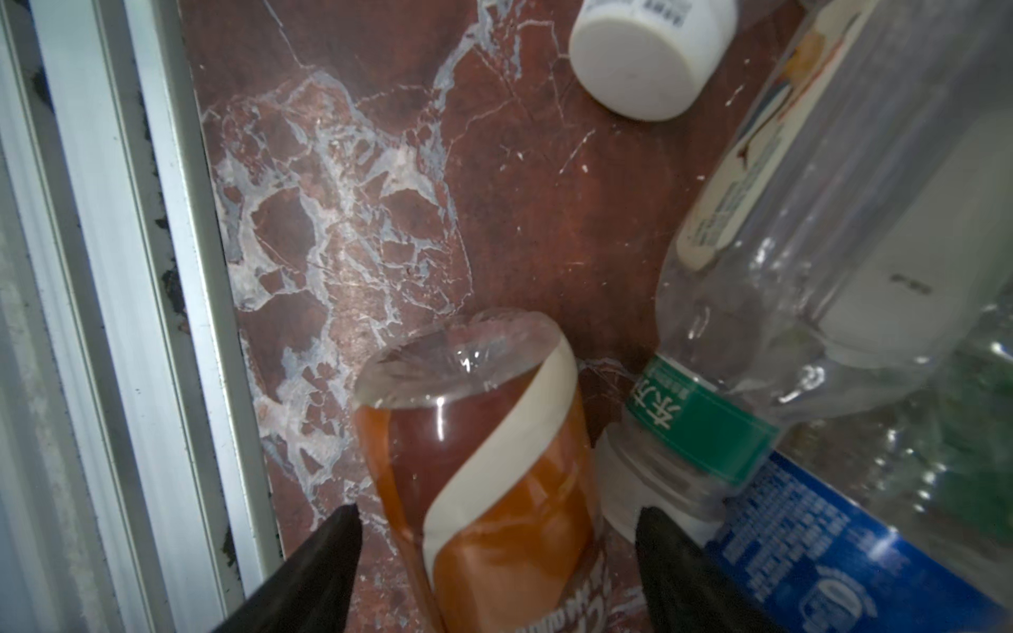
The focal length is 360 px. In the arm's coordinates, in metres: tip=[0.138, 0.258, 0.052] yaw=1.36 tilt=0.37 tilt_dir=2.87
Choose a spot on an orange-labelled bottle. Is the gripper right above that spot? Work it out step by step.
Orange-labelled bottle: pixel (476, 466)
Where the gripper would land: (489, 522)
Gap right in the picture ≈ -0.002 m
Gap up in the picture ≈ 0.025 m
Picture right, in the arm's axes = (cos(yaw), sin(yaw)) = (cos(1.36), sin(1.36)) = (0.209, 0.978)
Picture up, in the arm's axes = (-sin(yaw), cos(yaw)) = (-0.978, 0.209)
Move = gap right * picture right + gap up * picture up = -0.002 * (0.209, 0.978) + 0.025 * (-0.978, 0.209) = (-0.025, 0.003) m
New position = tip + move = (0.138, 0.258) + (-0.025, 0.003) = (0.113, 0.261) m
Distance to move = sqrt((-0.025)^2 + 0.003^2) = 0.025 m
Lined up (within 0.02 m)? 0.025 >= 0.02, so no
